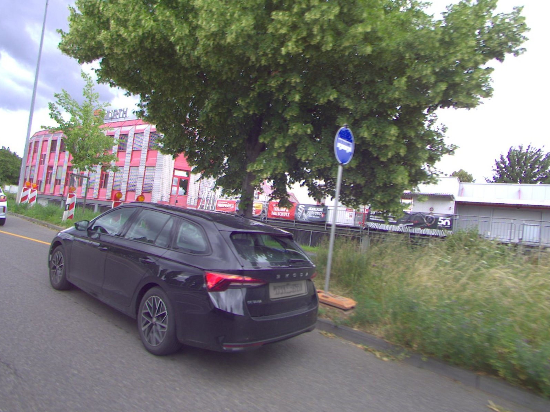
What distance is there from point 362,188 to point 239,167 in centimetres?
294

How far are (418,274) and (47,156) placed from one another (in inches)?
1684

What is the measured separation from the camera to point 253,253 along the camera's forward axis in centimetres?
312

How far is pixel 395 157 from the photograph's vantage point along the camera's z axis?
6870mm

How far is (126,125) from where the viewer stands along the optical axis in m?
30.6

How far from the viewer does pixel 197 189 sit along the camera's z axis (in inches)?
1070

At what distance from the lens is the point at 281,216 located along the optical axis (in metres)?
20.2

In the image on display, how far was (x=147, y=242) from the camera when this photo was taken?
4076 mm

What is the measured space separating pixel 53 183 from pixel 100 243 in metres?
38.6

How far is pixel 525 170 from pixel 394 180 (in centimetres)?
5200

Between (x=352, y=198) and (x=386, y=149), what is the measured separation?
229cm

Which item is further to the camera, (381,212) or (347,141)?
(381,212)

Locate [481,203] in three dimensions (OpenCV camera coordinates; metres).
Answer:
(20.92, -0.26, 34.20)

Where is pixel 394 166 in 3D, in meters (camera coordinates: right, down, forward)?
(2.38, -0.76, 6.77)

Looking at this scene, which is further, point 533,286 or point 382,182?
point 382,182

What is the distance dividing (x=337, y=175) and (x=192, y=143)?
6.14m

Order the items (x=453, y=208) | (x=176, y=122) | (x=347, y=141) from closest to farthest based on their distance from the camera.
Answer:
(x=347, y=141)
(x=176, y=122)
(x=453, y=208)

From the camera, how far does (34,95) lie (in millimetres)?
17973

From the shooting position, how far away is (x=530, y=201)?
30.3 meters

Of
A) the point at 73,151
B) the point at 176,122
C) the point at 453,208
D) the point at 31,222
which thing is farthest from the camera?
the point at 453,208

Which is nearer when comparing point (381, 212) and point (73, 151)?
point (381, 212)

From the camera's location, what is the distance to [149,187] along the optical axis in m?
27.6

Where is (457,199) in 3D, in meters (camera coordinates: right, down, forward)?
(18.07, -0.59, 33.52)
